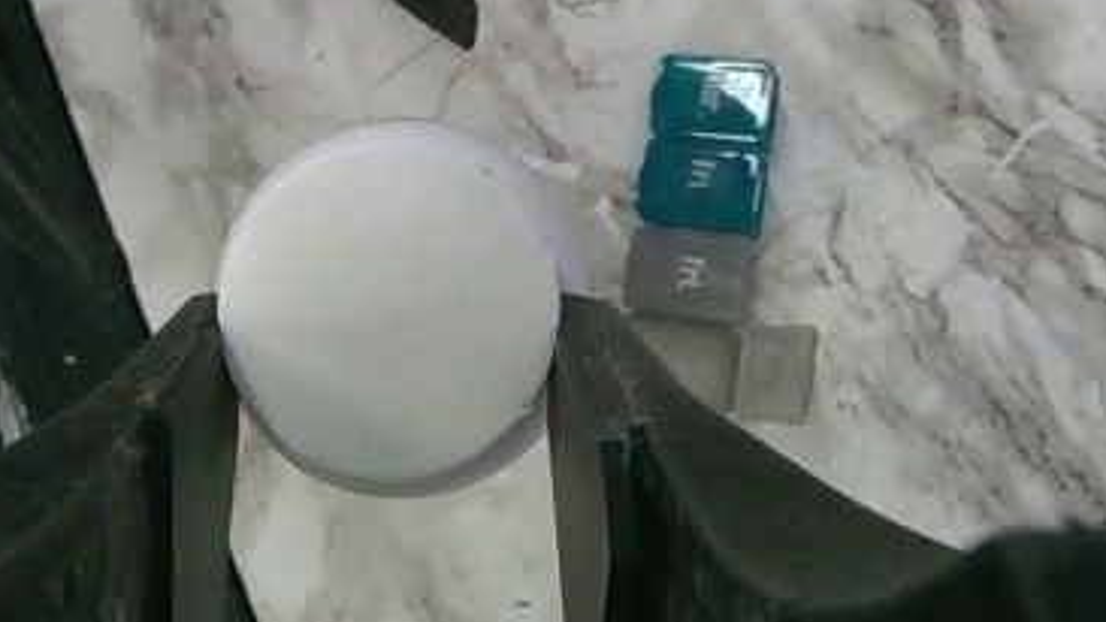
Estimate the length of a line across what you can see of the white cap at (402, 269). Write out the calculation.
True size ≈ 4.2 cm
Edges: (339, 482), (445, 126)
Size in pixels = sqrt((445 - 339)^2 + (482 - 126)^2) = 371 px
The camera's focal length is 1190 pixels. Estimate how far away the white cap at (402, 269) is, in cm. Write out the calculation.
Depth = focal length * true size / size in pixels = 1190 * 4.2 / 371 = 13.5 cm
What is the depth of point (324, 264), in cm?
13.3
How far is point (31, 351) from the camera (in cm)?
47.4
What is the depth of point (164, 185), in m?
0.474
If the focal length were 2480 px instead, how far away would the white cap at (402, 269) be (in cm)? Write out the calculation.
Depth = focal length * true size / size in pixels = 2480 * 4.2 / 371 = 28.1 cm
